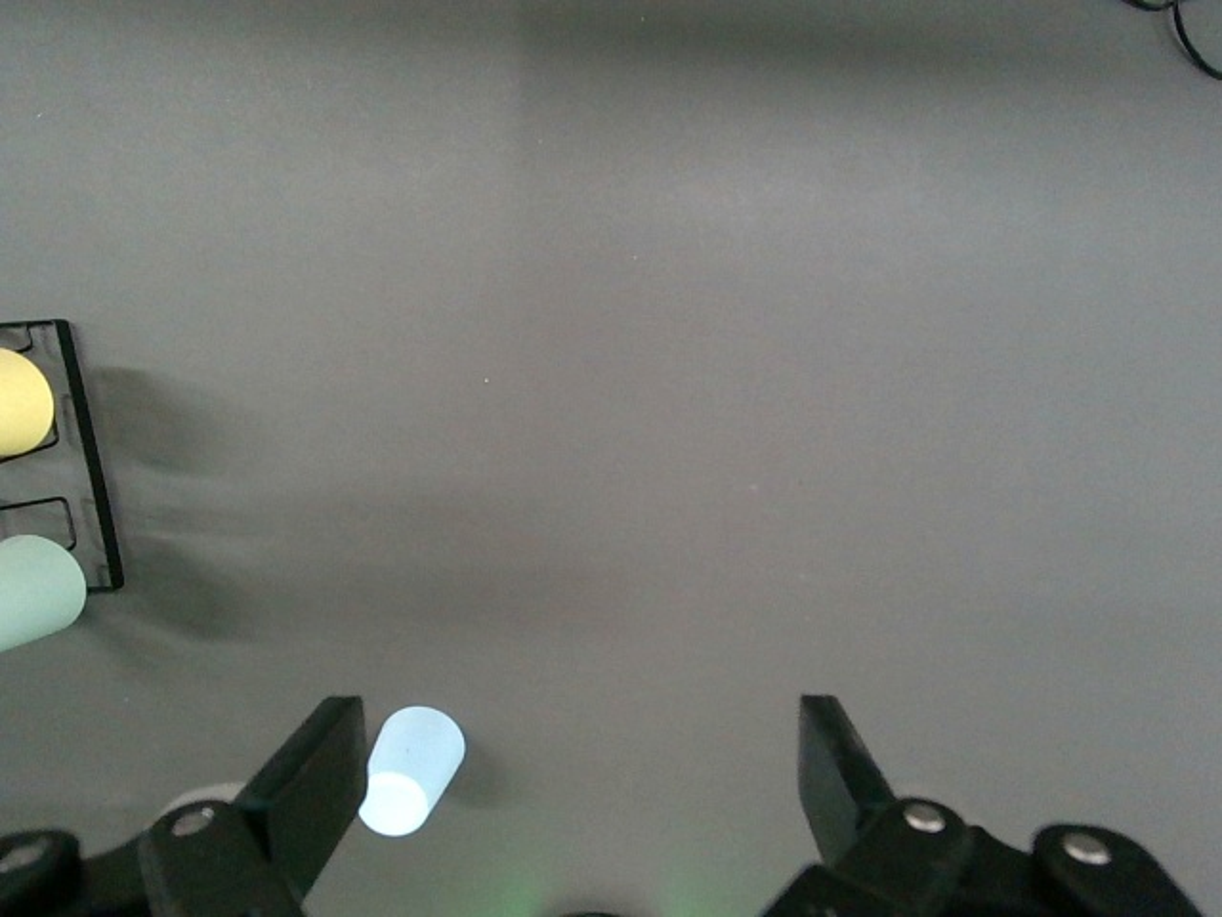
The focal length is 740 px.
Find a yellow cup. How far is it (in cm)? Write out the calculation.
Location: (27, 402)
Edge pixels: (27, 360), (27, 451)
Apparent size = 451 - 360 = 91 px
Actual size ≈ 6.7 cm
Distance from the camera = focal length * actual size / apparent size = 740 * 6.7 / 91 = 54.5 cm
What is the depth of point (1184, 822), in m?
0.656
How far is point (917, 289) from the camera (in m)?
0.554
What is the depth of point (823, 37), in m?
0.516
